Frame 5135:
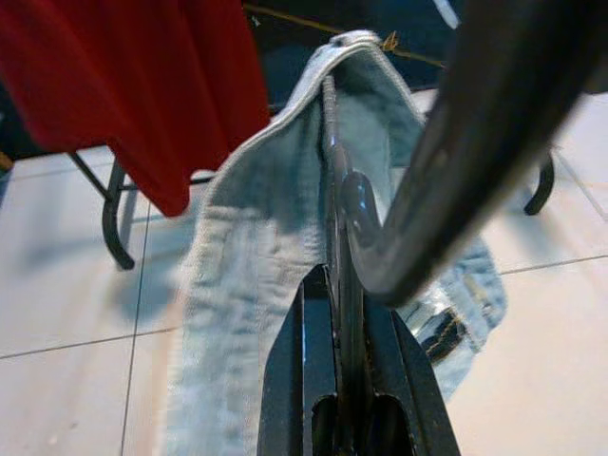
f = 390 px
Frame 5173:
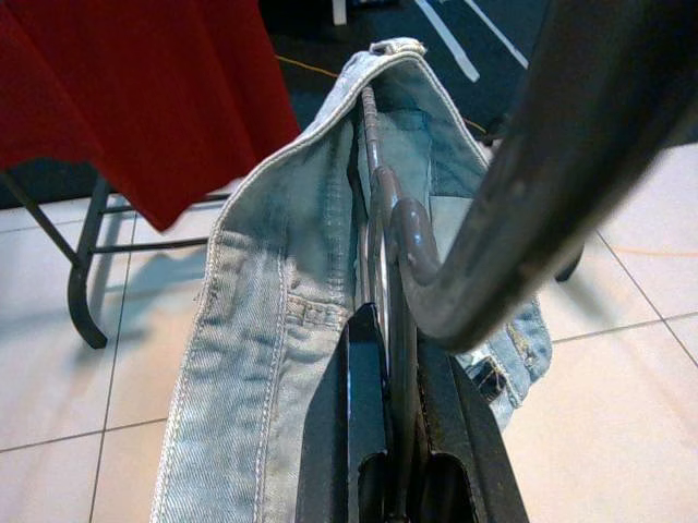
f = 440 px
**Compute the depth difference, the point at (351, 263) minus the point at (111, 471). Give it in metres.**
around -0.572 m

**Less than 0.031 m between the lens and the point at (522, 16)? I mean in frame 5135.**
no

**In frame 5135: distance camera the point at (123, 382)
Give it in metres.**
around 0.757 m

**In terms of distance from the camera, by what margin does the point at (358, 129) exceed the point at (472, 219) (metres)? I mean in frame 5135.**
around 0.079 m

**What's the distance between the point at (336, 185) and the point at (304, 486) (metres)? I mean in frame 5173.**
around 0.098 m

